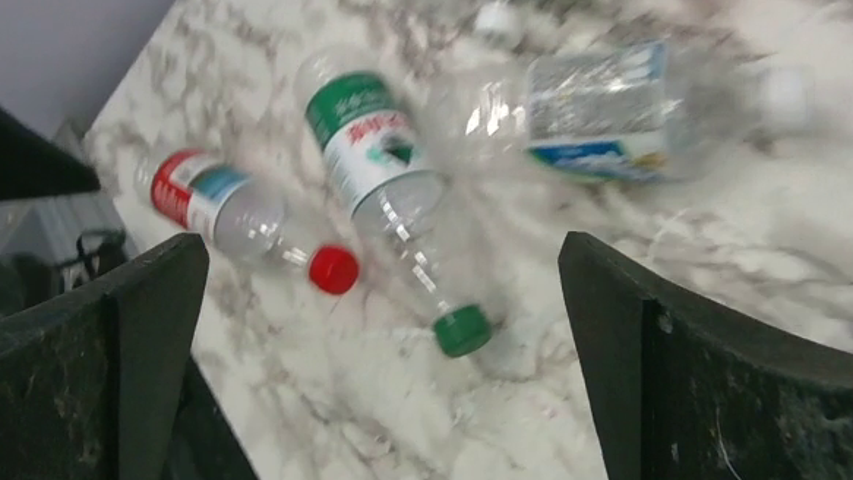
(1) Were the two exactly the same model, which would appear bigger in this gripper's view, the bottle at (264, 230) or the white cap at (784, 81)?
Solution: the white cap
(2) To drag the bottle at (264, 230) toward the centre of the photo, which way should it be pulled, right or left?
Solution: right
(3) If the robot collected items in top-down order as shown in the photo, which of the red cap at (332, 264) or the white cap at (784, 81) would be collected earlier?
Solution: the white cap
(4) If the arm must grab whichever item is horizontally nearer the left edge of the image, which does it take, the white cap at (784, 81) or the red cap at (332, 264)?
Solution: the red cap
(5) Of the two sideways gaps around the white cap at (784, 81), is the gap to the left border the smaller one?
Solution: no
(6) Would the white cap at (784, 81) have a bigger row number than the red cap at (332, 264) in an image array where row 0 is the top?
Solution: no
